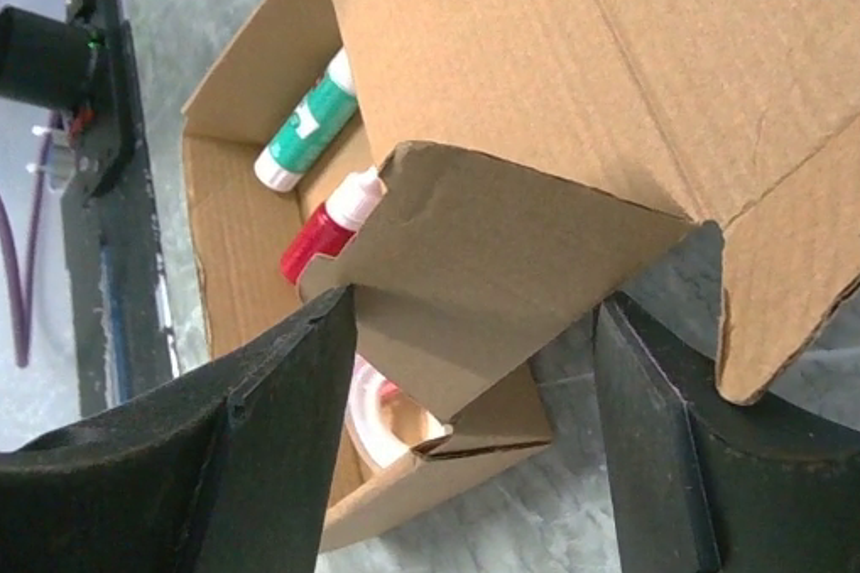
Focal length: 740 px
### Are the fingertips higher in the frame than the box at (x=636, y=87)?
no

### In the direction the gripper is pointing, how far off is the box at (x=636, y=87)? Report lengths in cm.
3.7 centimetres

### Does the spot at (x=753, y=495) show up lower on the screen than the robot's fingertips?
yes

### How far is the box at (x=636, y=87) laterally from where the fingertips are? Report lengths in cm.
3.3 centimetres to the right

